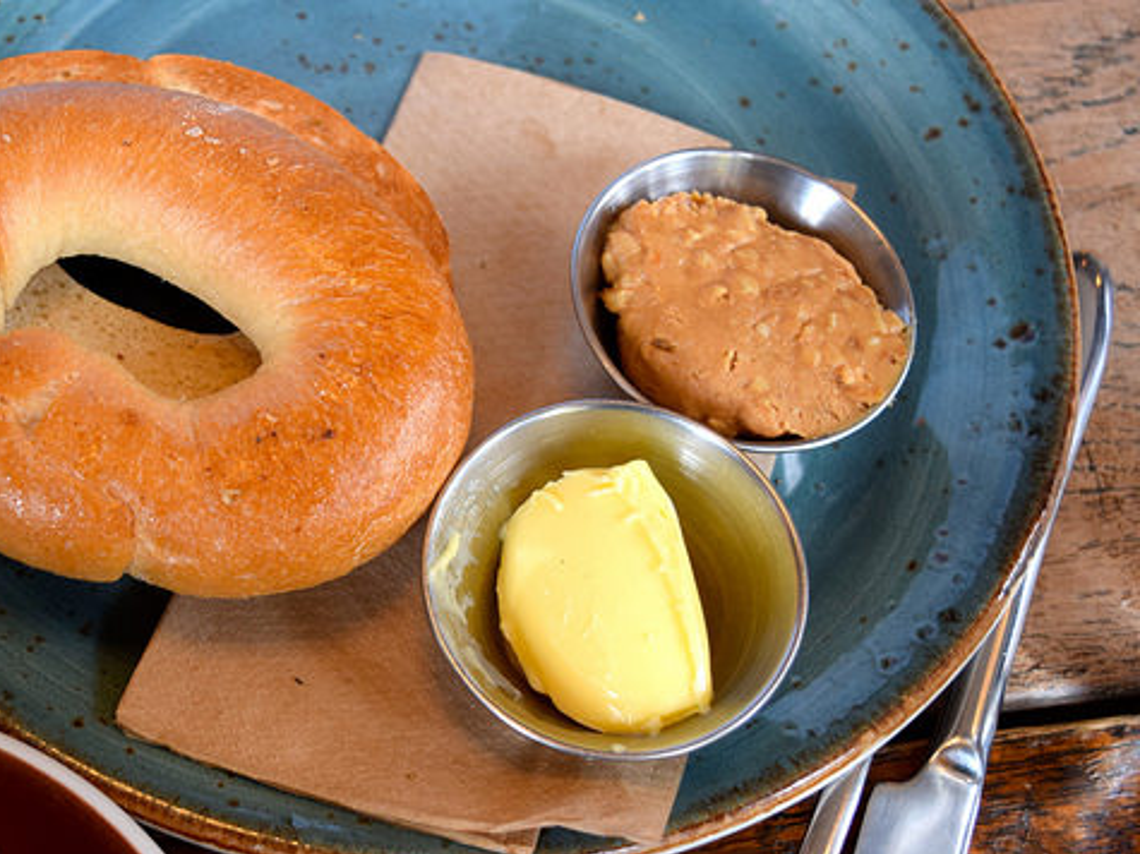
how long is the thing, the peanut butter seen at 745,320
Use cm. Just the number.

5.7

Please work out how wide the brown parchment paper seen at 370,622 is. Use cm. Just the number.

8.9

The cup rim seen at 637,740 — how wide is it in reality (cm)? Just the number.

6.1

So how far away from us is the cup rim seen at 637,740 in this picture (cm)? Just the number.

27.0

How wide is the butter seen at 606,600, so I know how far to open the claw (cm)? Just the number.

3.2

